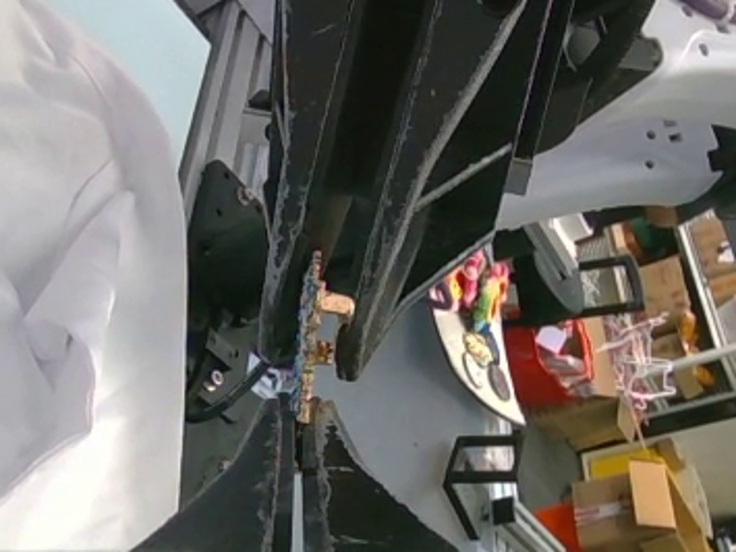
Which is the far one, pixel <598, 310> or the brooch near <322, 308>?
pixel <598, 310>

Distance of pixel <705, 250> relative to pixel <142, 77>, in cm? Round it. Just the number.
458

